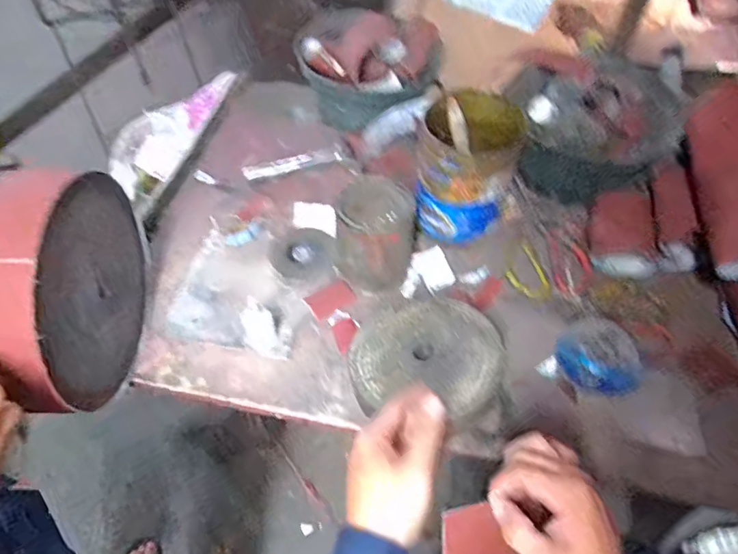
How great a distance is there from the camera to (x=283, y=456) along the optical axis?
1501 mm

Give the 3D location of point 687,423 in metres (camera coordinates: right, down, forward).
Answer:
(0.361, 0.166, 0.613)

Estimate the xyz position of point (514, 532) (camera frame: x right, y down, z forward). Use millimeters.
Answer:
(107, 188, 399)

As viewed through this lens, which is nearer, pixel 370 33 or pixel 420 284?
pixel 420 284

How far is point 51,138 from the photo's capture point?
2.20 metres

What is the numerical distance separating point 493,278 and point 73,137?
204.8 centimetres

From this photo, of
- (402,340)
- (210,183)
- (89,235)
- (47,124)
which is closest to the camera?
(89,235)

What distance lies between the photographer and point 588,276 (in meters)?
0.72

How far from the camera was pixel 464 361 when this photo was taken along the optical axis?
57.2cm

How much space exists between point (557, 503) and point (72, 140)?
2.32 metres

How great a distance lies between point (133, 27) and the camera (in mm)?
1859

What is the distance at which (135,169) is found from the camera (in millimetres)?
1013

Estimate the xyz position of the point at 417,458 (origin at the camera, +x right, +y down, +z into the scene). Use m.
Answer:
(0.036, 0.132, 0.393)

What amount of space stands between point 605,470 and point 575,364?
0.398ft

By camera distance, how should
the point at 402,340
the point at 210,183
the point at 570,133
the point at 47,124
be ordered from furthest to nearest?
the point at 47,124, the point at 210,183, the point at 570,133, the point at 402,340

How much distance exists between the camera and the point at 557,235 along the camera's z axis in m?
0.75

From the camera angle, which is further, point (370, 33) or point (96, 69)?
point (96, 69)

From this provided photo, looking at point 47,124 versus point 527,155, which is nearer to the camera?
point 527,155

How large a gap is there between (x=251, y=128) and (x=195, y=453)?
1.00m

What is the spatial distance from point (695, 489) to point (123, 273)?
66.6 centimetres

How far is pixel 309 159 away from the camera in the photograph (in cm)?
83.7

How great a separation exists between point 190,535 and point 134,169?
96.3cm

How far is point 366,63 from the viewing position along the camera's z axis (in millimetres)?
856
